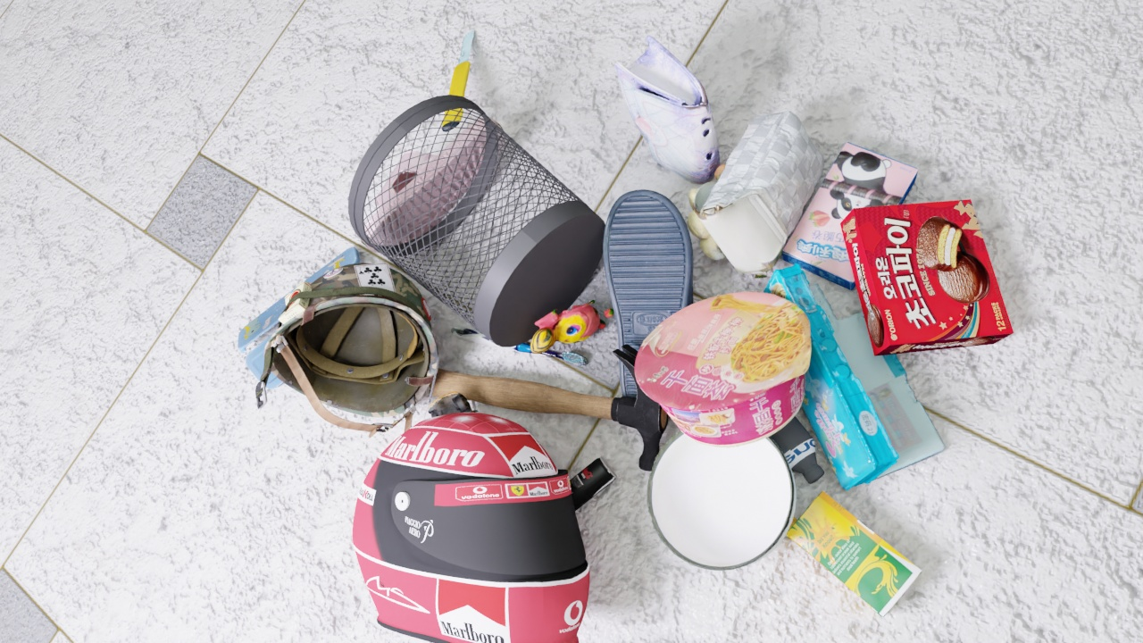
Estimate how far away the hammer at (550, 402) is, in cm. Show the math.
Edges: (438, 371), (659, 448)
Actual span across the line of sight ~ 27.3 cm
Span in pixels = sqrt((659 - 438)**2 + (448 - 371)**2) = 234 px
Focal length ~ 820 px
Distance = focal length * actual span / span in pixels = 820 * 27.3 / 234 = 95.7 cm
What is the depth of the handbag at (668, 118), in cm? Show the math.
Edges: (642, 54), (710, 180)
Actual span across the line of sight ~ 16.9 cm
Span in pixels = sqrt((710 - 642)**2 + (180 - 54)**2) = 143 px
Distance = focal length * actual span / span in pixels = 820 * 16.9 / 143 = 96.9 cm
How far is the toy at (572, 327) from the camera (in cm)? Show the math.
Edges: (529, 346), (605, 322)
Actual span across the line of sight ~ 9.3 cm
Span in pixels = sqrt((605 - 529)**2 + (346 - 322)**2) = 80 px
Distance = focal length * actual span / span in pixels = 820 * 9.3 / 80 = 95.3 cm
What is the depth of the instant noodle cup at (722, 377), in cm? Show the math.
Edges: (634, 363), (810, 363)
Actual span across the line of sight ~ 17.9 cm
Span in pixels = 810 - 634 = 176 px
Distance = focal length * actual span / span in pixels = 820 * 17.9 / 176 = 83.4 cm
